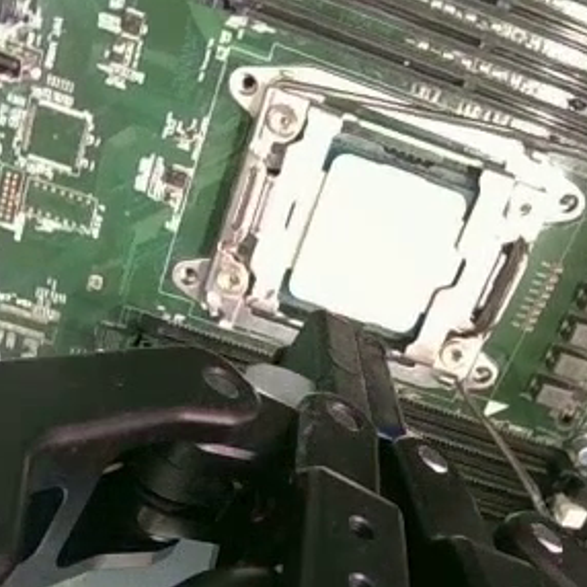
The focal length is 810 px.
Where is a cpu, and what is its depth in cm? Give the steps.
Location: (382, 239)
Edges: (309, 219), (457, 274)
Size in pixels = sqrt((457 - 309)^2 + (274 - 219)^2) = 158 px
Real size ≈ 4.6 cm
Distance = focal length * real size / size in pixels = 810 * 4.6 / 158 = 23.6 cm
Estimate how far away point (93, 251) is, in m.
0.241
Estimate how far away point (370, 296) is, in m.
0.237
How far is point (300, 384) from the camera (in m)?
0.137
